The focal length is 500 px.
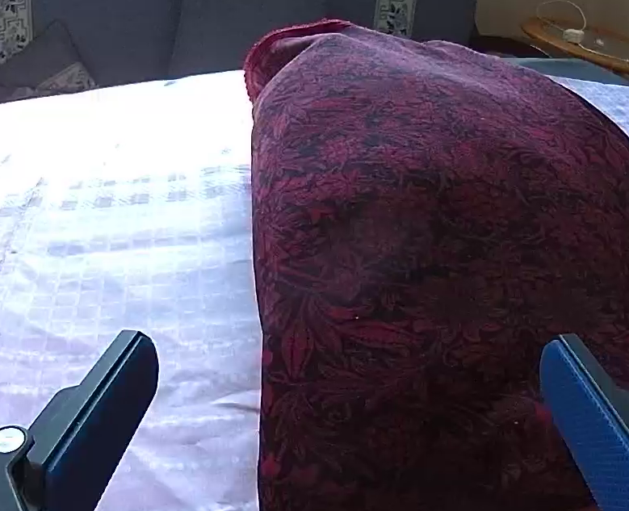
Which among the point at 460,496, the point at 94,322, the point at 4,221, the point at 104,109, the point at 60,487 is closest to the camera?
the point at 60,487

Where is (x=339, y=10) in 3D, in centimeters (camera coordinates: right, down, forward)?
(5.9, -63.0, 117.5)

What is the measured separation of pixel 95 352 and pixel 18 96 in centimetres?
105.8

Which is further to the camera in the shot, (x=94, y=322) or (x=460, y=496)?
(x=94, y=322)

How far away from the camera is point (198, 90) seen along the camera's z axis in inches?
17.96

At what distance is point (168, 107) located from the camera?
1.379ft

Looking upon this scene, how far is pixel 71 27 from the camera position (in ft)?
3.378

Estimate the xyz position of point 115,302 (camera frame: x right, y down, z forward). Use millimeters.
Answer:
(-97, 25, 230)

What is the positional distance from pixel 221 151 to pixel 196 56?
2.794 feet

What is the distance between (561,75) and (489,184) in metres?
0.497

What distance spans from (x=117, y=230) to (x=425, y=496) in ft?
0.714

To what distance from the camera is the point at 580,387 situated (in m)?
0.091

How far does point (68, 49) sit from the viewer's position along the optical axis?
40.78 inches

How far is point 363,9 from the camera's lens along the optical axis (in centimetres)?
118.9

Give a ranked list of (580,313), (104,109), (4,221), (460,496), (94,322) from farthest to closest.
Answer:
1. (104,109)
2. (4,221)
3. (94,322)
4. (580,313)
5. (460,496)

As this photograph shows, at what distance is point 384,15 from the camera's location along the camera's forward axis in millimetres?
1214

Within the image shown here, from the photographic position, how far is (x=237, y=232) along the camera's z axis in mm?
279

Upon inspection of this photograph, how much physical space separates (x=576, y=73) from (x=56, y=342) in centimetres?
67.0

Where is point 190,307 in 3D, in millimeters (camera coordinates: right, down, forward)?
(-59, 26, 232)

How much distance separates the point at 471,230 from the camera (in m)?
0.177

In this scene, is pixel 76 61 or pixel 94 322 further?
pixel 76 61

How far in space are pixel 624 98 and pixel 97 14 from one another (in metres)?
1.131

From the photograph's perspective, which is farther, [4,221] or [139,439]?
[4,221]
